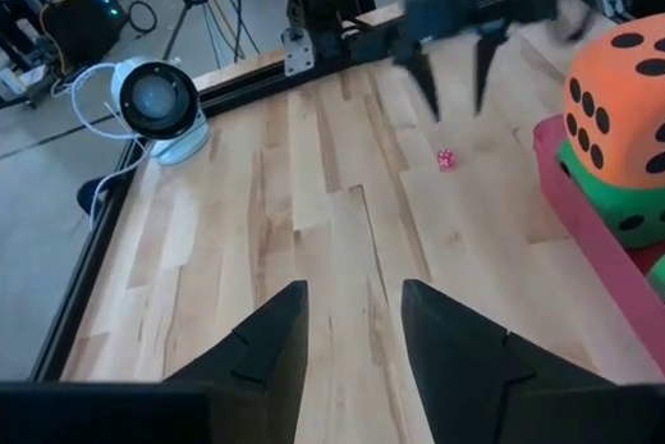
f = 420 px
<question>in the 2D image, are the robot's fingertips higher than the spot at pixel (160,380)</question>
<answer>yes</answer>
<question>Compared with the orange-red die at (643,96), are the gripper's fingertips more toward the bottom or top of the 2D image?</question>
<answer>bottom</answer>
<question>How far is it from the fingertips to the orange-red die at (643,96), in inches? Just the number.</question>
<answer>8.3</answer>
